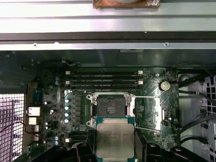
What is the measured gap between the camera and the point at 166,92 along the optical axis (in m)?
0.282

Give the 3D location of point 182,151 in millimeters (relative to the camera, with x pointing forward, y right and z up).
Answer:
(103, 58, -54)

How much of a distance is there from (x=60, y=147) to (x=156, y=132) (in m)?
0.225

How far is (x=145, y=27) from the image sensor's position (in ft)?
1.011

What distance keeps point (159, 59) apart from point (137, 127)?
14.5cm

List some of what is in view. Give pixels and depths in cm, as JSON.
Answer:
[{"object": "socket", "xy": [111, 107], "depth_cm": 27.8}, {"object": "chip", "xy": [114, 139], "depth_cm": 15.0}]

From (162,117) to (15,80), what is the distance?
0.276 metres

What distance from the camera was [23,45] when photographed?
5.52 inches

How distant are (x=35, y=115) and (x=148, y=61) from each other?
0.778ft

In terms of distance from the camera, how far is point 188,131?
0.943 feet

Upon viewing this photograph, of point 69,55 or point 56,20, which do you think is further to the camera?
point 56,20

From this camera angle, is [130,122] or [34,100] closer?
[130,122]

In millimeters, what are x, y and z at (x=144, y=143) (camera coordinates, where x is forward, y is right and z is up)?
(119, 33, -55)

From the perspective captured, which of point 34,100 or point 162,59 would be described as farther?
point 34,100

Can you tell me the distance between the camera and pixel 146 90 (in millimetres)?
283

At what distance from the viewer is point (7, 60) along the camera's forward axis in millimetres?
170

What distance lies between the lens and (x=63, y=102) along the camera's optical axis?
285 millimetres

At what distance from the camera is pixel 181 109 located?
11.48 inches
